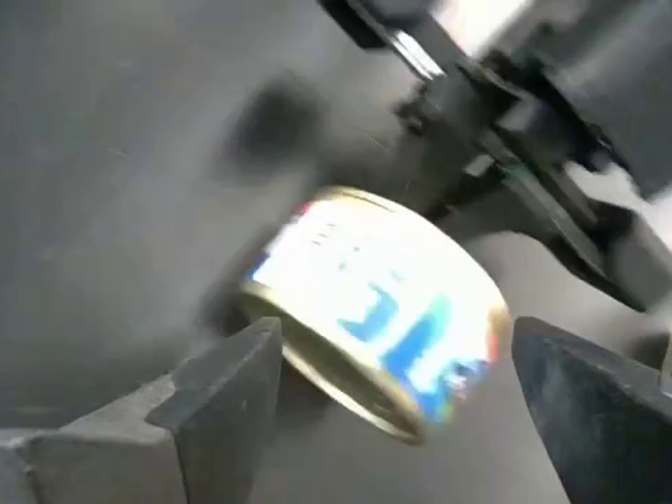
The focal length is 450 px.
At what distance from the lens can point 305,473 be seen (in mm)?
182

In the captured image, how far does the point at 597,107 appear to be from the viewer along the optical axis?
117 mm

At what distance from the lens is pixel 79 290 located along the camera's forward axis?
6.37 inches

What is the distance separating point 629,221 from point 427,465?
13.7 cm

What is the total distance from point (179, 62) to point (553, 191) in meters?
0.16

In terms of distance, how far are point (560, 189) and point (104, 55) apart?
0.19 meters

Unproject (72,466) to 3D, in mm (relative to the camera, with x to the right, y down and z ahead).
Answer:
(-22, 18, 38)

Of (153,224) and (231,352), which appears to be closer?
(231,352)

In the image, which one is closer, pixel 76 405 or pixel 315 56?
pixel 76 405

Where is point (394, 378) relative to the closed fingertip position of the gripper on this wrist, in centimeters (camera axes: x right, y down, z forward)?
(0.1, 1.5, 1.6)

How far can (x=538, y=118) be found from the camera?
0.495 feet

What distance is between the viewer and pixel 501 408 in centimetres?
23.1

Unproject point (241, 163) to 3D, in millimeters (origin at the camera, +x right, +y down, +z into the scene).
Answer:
(-40, -38, 197)

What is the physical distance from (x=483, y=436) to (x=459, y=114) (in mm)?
158

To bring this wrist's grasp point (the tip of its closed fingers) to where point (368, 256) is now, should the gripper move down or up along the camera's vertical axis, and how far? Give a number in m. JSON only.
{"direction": "up", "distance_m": 0.019}

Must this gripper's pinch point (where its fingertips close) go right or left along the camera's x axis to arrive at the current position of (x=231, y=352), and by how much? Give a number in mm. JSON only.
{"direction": "left", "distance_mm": 35}

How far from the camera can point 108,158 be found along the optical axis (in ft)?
0.57

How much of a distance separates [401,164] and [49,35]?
14.5cm

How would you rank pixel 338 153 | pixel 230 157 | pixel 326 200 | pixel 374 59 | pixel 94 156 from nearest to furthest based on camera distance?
pixel 326 200
pixel 94 156
pixel 230 157
pixel 338 153
pixel 374 59

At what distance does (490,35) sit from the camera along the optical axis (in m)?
0.29

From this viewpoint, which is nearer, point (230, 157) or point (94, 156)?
point (94, 156)

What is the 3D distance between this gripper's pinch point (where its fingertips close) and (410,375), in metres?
0.02

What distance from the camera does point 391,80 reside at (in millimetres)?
243

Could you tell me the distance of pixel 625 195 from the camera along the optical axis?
0.32m

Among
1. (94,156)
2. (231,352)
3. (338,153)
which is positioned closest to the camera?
(231,352)

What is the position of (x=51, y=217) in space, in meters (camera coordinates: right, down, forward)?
(-0.100, -0.012, 0.163)

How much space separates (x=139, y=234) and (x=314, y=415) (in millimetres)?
100
